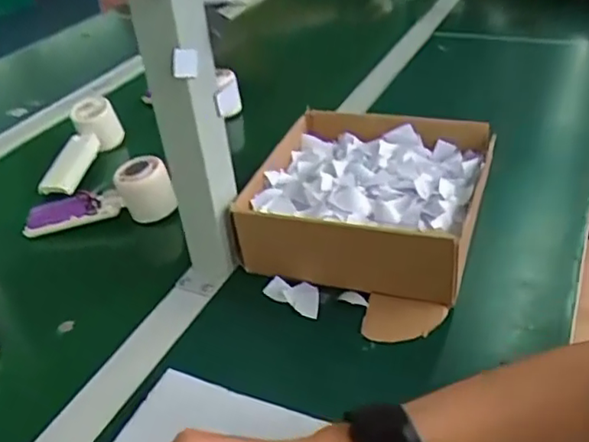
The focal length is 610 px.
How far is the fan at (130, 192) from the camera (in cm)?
66.6
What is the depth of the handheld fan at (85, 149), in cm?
79.3
